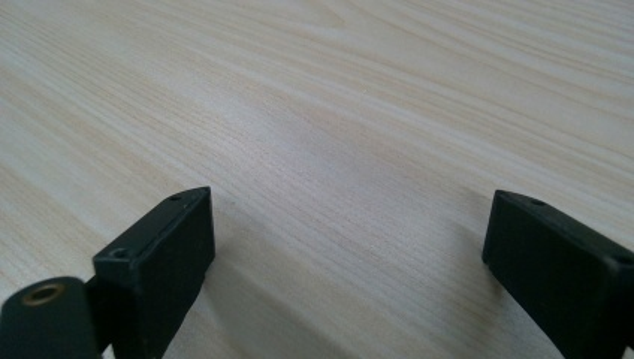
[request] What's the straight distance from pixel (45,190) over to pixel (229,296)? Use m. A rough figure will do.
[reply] 0.08 m
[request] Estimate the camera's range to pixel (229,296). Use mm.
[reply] I'd estimate 96 mm.
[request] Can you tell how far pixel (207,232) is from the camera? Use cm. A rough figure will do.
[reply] Maybe 8 cm.
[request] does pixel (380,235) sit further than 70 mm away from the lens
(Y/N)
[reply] Y
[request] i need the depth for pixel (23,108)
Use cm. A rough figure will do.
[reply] Close to 13 cm.
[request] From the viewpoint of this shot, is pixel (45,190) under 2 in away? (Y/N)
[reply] N
